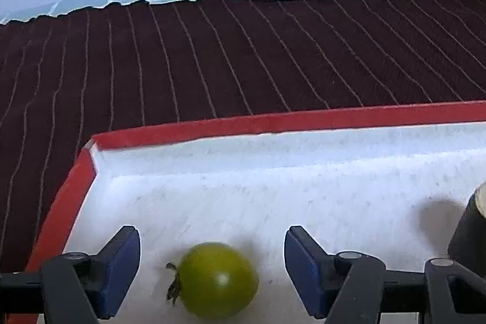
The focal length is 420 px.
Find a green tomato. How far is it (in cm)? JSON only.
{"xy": [219, 280], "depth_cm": 16.1}
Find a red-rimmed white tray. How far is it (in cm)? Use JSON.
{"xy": [334, 116], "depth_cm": 21.7}
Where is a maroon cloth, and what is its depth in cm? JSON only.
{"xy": [127, 75], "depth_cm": 34.2}
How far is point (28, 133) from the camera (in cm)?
30.4
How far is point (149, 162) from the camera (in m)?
0.235
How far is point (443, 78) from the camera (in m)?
0.278
